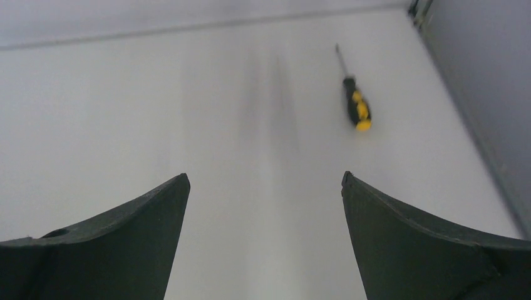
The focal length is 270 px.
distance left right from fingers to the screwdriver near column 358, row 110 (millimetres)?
109 millimetres to the right
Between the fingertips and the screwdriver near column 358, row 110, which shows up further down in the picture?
the fingertips
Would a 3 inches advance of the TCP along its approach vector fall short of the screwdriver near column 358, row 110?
yes
